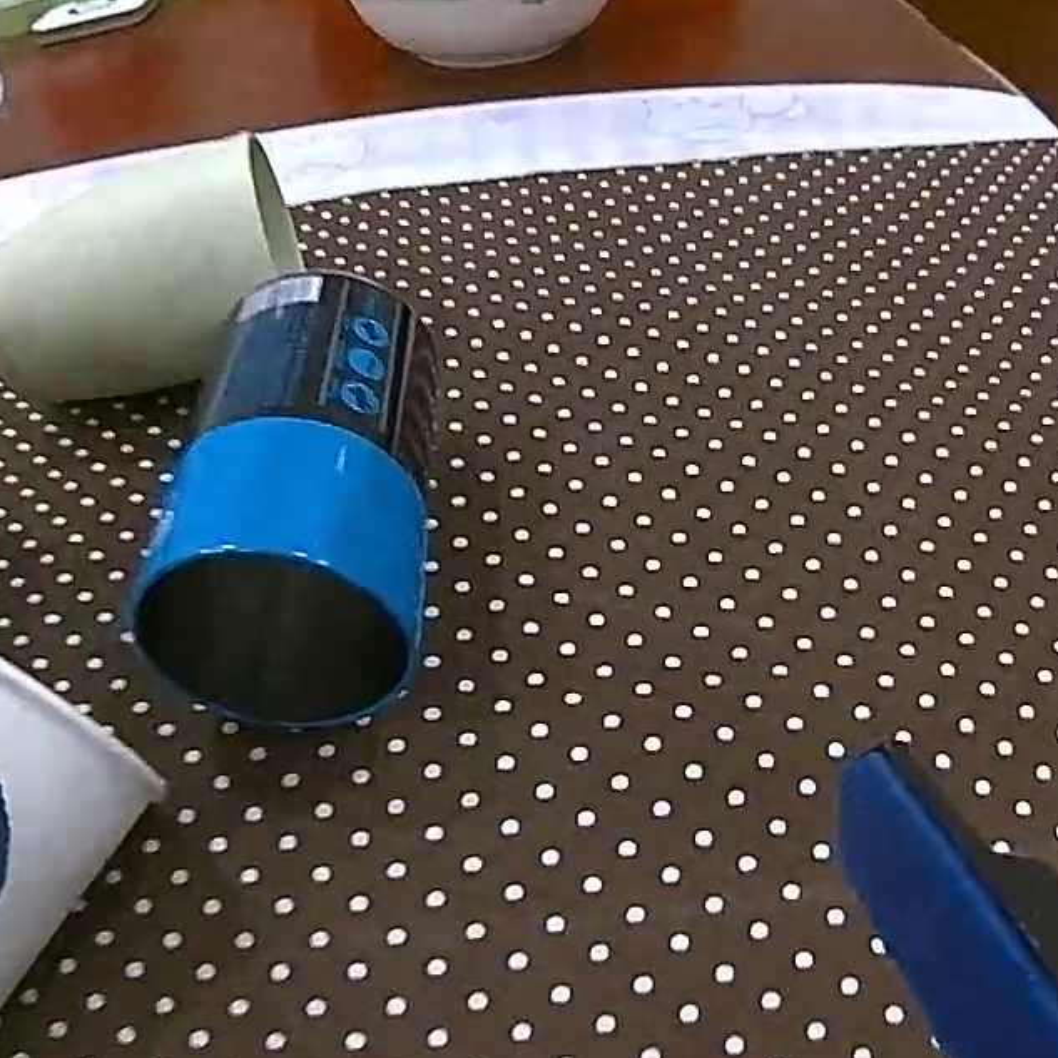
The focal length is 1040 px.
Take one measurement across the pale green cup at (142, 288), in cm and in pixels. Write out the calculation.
Physical size: about 7.5 cm
Opposite edges: (101, 183), (182, 387)
Apparent size = sqrt((182 - 101)^2 + (387 - 183)^2) = 219 px
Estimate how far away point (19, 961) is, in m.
0.190
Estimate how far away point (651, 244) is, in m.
0.390
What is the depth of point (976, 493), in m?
0.270
